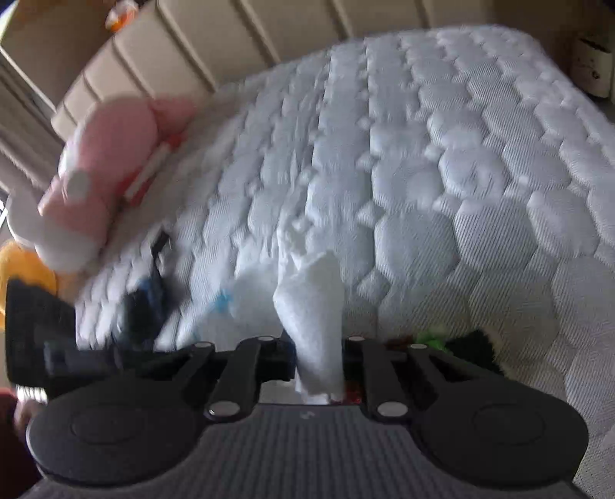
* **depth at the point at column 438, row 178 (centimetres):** 24.2
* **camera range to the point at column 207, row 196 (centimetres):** 38.0
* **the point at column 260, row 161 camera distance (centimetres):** 36.4
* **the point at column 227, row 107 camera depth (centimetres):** 51.4
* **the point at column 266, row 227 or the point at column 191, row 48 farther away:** point at column 191, row 48
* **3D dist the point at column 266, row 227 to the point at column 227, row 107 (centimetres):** 37.5
